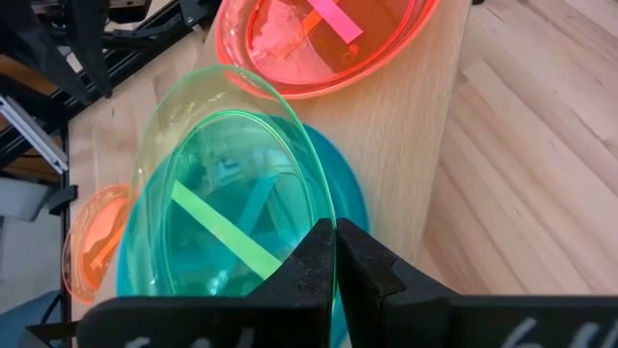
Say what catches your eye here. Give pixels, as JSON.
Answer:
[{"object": "green plate", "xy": [233, 232]}]

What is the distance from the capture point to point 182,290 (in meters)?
0.16

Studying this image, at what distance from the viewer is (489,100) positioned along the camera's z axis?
0.30 metres

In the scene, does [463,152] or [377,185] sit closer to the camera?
[377,185]

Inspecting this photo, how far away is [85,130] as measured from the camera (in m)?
0.54

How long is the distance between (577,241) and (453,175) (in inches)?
4.06

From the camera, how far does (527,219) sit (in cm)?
25.8

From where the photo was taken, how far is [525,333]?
0.04m

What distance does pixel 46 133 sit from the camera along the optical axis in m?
0.55

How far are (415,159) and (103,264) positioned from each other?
43.6 centimetres

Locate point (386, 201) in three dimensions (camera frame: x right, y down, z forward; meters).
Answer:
(0.041, 0.013, 0.161)

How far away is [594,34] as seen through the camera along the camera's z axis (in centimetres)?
28.6

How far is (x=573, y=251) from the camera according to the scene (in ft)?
0.79

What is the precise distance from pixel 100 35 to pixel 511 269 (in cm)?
38.2

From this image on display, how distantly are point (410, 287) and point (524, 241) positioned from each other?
0.827ft

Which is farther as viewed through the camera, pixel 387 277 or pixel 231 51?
pixel 231 51

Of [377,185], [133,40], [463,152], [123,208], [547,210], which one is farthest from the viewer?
[133,40]

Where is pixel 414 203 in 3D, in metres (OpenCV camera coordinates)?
(0.054, 0.014, 0.156)
